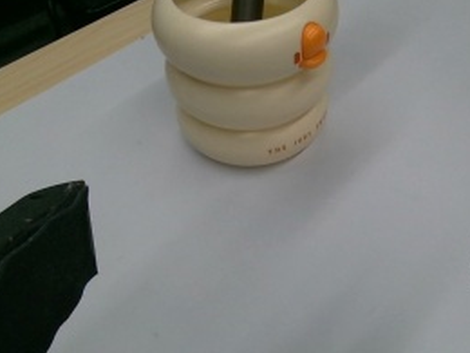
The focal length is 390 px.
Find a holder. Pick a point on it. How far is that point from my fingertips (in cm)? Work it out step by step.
Where the fingertips would meet: at (291, 200), depth ≈ 11.2 cm
Holder: at (246, 66), depth ≈ 19.2 cm
Ahead = object depth - fingertip depth = 19.2 - 11.2 = 8.0 cm
Right of the fingertips ≈ -1.5 cm
Down from the fingertips ≈ -6.4 cm
Total distance = √(ahead² + right² + down²) = √(8.0² + (-1.5)² + (-6.4)²) = 10.4 cm
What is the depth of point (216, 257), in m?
0.222
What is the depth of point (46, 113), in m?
0.304
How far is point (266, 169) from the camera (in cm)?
25.7
